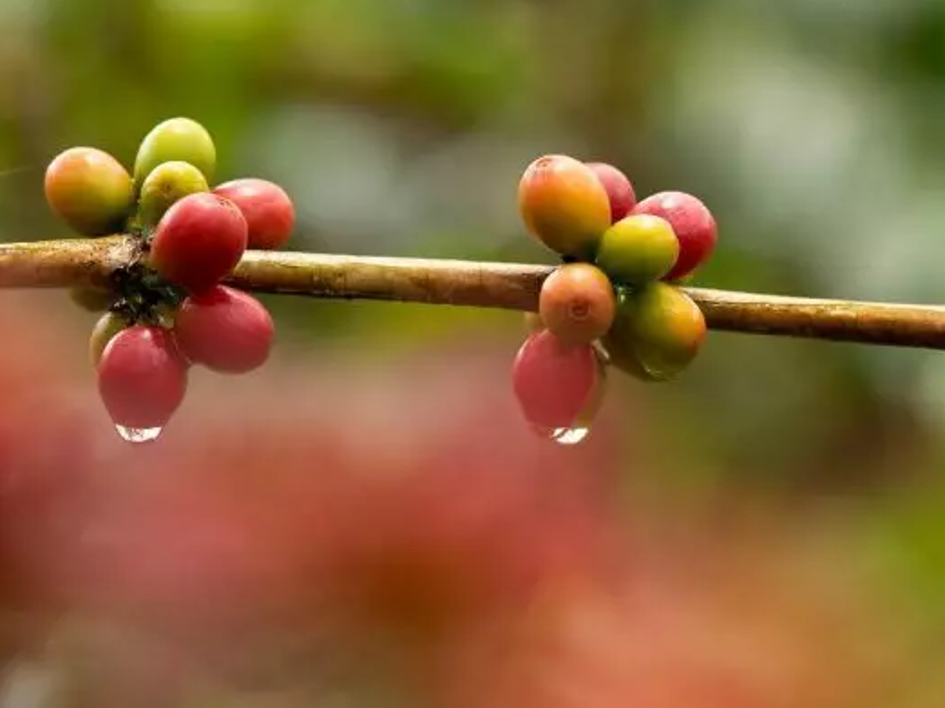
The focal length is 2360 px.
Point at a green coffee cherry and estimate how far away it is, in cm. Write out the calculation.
Pixel: (656, 332)
Edge pixels: (618, 366), (690, 299)
Apparent size = sqrt((690 - 618)**2 + (366 - 299)**2) = 98 px
Real size ~ 1.3 cm
Depth = focal length * real size / apparent size = 2360 * 1.3 / 98 = 31.3 cm
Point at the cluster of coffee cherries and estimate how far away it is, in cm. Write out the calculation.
Pixel: (167, 267)
Edge pixels: (156, 437), (167, 122)
Apparent size = sqrt((167 - 156)**2 + (437 - 122)**2) = 315 px
Real size ~ 4.0 cm
Depth = focal length * real size / apparent size = 2360 * 4.0 / 315 = 30.0 cm
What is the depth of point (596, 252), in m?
0.307
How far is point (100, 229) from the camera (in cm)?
31.0
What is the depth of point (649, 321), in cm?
30.2
